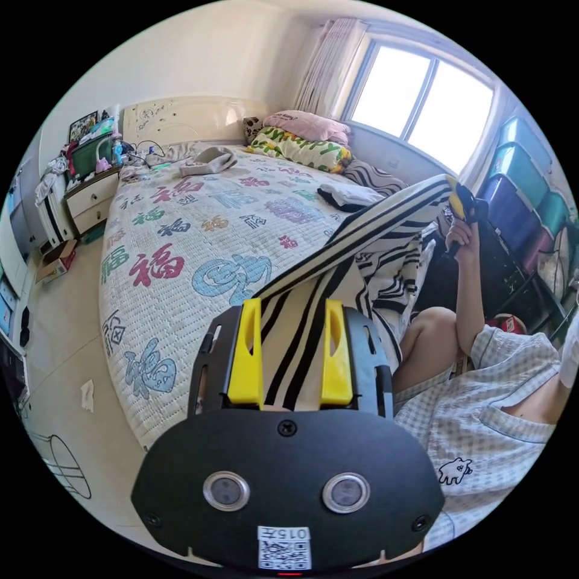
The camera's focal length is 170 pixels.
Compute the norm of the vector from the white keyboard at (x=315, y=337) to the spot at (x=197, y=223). Not in this picture
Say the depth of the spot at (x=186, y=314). Roughly 9.4 inches
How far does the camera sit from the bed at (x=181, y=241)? Roughly 13.3 inches
